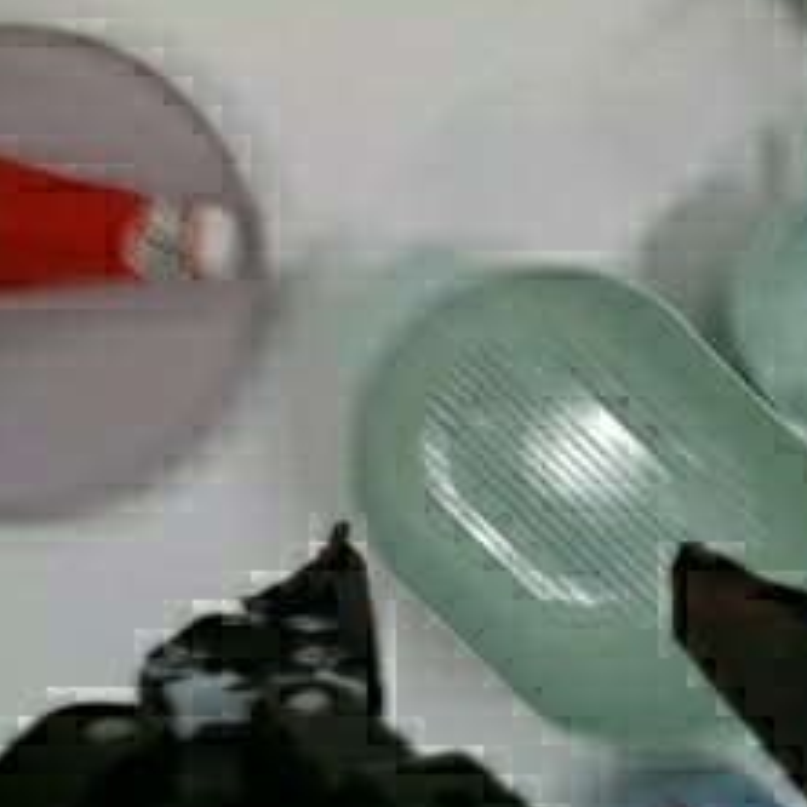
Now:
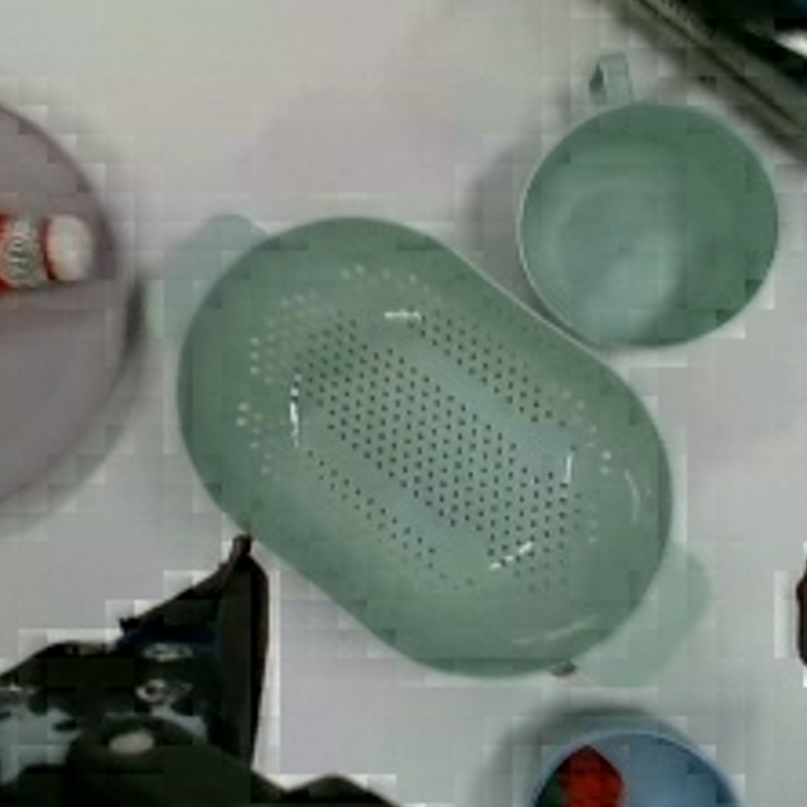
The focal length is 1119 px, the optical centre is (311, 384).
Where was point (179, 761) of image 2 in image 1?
on the gripper
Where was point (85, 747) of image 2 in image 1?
on the gripper
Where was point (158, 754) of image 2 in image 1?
on the gripper
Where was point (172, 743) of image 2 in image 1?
on the gripper
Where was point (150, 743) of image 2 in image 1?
on the gripper
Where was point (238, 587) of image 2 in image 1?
on the gripper
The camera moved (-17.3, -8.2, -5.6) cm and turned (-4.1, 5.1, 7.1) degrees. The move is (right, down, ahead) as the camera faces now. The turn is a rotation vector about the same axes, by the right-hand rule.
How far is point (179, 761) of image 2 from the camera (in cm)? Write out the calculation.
Same point in image 1: it moves with the camera, so can't triangulate
Estimated depth: about 9.8 cm
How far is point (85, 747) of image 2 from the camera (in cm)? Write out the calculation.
Same point in image 1: it moves with the camera, so can't triangulate
Estimated depth: about 10.1 cm
